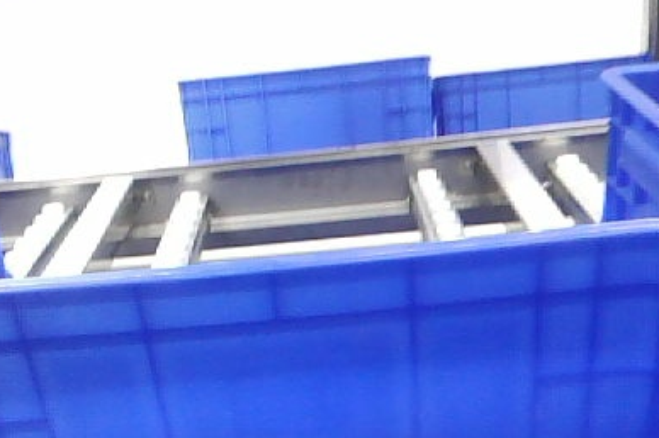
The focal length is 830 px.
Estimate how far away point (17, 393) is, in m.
0.456
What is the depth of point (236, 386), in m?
0.453
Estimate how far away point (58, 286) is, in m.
0.428
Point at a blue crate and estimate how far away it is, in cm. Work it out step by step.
Pixel: (359, 104)
Endpoints: (185, 122), (430, 96)
Apparent span = √((430 - 185)² + (122 - 96)²) = 246 px
True span ≈ 42.8 cm
Distance = focal length × true span / apparent span = 830 × 42.8 / 246 = 144.4 cm
